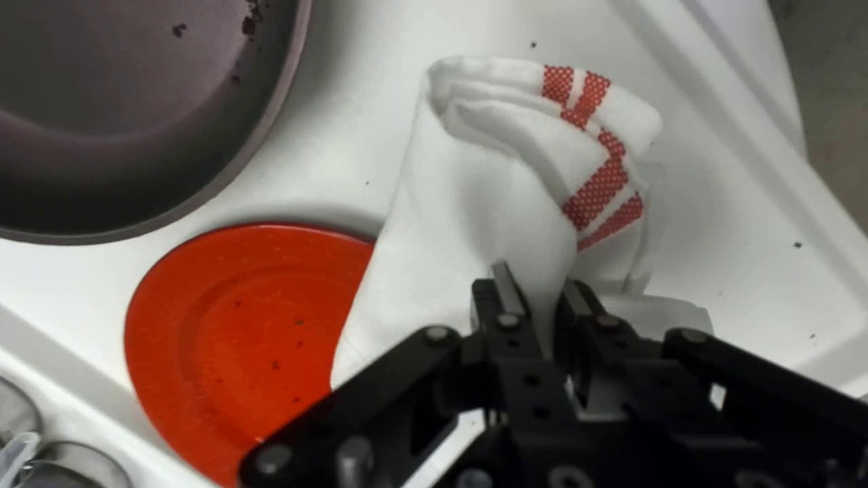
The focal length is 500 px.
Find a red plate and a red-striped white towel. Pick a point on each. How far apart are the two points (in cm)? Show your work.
Red plate: pixel (239, 306), depth: about 32.9 cm
Red-striped white towel: pixel (523, 190), depth: about 15.0 cm
Difference across the image: about 16.6 cm
Depth difference = 32.9 - 15.0 = 17.9 cm
Distance = sqrt(difference across the image^2 + depth difference^2) = sqrt(16.6^2 + 17.9^2) = 24.4 cm
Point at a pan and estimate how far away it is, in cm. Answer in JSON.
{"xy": [146, 82], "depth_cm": 26.9}
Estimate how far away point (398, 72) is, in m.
0.262
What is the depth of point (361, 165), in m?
0.286
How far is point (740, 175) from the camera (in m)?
0.261
